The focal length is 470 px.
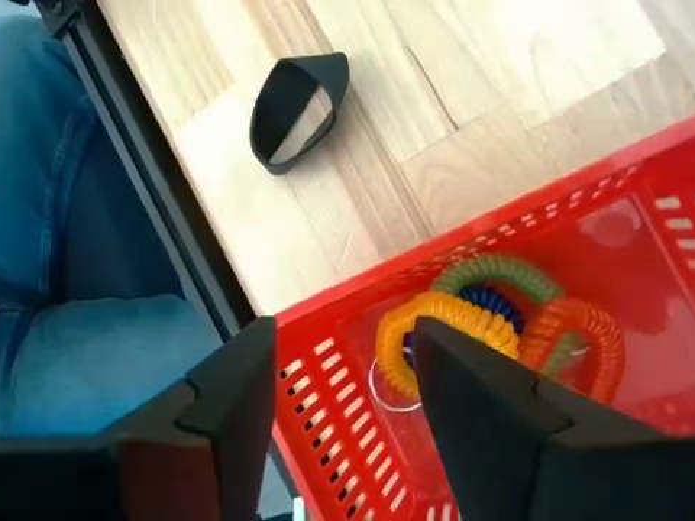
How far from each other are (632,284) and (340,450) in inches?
4.77

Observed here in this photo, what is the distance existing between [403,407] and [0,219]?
635 millimetres

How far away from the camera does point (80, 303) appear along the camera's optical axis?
629 mm

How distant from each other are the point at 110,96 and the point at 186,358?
36.2 cm

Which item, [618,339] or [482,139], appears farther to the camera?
[482,139]

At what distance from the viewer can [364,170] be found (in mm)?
199

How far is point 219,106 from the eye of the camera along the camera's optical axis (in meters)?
0.218

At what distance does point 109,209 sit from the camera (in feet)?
2.056

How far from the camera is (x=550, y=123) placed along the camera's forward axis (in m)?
0.174

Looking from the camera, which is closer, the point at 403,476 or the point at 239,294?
the point at 403,476

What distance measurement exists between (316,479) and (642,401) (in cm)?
11.9

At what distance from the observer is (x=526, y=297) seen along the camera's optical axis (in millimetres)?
179

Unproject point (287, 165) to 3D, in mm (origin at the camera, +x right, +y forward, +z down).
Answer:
(-26, 198, -40)

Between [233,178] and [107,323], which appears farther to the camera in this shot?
[107,323]

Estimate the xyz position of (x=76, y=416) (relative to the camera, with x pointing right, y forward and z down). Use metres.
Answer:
(-0.330, 0.544, 0.189)

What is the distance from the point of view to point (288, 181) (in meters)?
0.212

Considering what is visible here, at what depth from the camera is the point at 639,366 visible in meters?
0.174

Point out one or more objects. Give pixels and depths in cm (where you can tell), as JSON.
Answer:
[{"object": "black binder clip", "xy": [300, 107], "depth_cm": 20.3}, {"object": "red basket", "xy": [656, 172]}]
